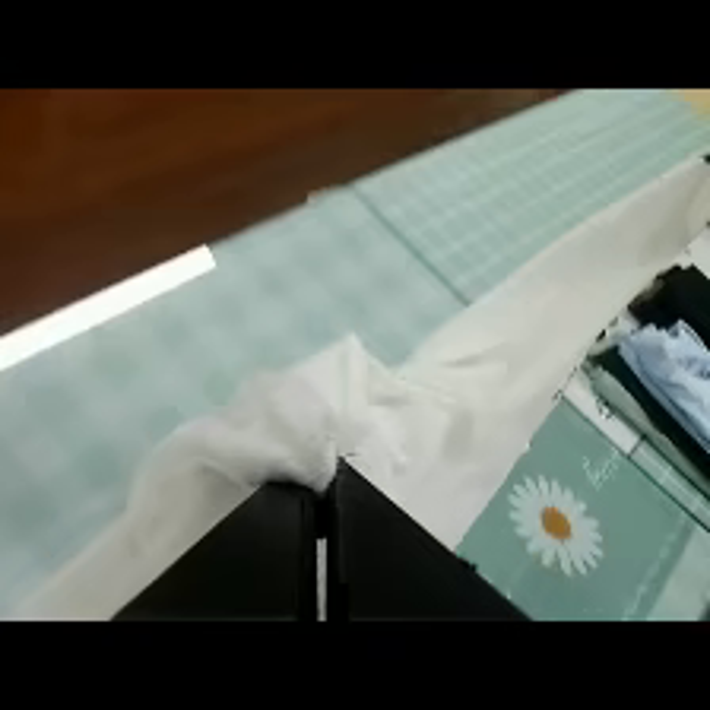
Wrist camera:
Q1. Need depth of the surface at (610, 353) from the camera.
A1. Depth: 107.9 cm.

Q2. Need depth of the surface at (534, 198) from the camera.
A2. Depth: 131.8 cm.

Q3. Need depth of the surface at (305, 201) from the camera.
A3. Depth: 108.2 cm.

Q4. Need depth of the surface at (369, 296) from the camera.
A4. Depth: 100.0 cm.

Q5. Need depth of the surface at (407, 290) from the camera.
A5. Depth: 103.7 cm.

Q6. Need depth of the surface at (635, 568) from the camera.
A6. Depth: 87.5 cm.

